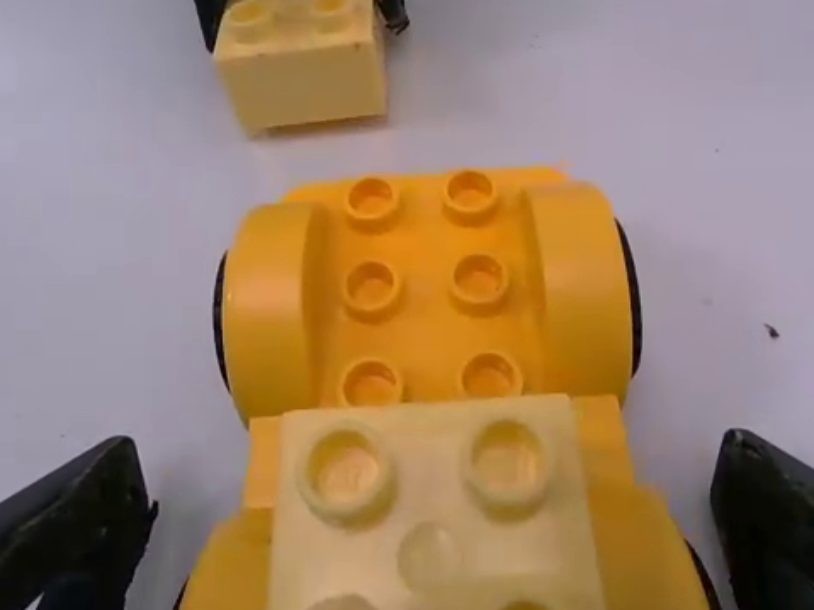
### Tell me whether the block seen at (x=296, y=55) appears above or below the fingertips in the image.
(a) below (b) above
b

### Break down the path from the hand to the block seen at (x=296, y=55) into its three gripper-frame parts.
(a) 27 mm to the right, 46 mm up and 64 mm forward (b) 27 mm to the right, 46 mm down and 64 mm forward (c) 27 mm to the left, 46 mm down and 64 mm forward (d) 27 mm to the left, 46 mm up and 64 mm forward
d

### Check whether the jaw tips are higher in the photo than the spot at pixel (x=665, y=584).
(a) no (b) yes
b

